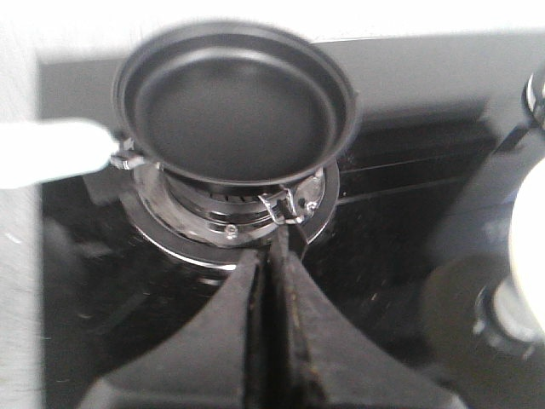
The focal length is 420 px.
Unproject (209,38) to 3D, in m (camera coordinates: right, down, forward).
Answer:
(-0.052, -0.121, 0.346)

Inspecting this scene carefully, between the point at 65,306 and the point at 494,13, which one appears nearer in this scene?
the point at 65,306

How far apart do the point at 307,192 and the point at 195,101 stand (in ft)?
0.382

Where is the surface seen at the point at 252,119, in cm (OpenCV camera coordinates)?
(-1.6, -5.1, 32.0)

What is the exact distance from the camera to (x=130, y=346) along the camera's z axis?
0.886ft

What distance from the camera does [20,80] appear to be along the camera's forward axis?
426mm

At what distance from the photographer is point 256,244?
31.2 cm

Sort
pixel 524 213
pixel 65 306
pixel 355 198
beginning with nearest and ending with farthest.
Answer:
pixel 524 213
pixel 65 306
pixel 355 198

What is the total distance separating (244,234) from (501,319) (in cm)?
19.2

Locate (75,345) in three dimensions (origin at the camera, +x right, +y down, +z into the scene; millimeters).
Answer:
(-126, 102, 268)

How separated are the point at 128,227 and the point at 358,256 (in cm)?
18.0

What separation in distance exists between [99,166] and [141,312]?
10.8 cm

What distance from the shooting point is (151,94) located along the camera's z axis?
0.317 metres

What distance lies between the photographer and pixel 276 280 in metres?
0.097

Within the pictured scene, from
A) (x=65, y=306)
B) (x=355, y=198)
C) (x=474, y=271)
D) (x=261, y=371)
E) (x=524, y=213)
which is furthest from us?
(x=355, y=198)

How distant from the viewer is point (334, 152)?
0.261 meters

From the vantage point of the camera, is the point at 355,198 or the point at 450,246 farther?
the point at 355,198

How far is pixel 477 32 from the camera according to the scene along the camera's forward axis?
554mm

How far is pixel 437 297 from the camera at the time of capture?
30.6cm

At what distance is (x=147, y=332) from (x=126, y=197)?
4.17 inches

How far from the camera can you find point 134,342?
0.272 meters

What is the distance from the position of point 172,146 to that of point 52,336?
14.5 centimetres

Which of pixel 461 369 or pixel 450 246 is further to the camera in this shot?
pixel 450 246
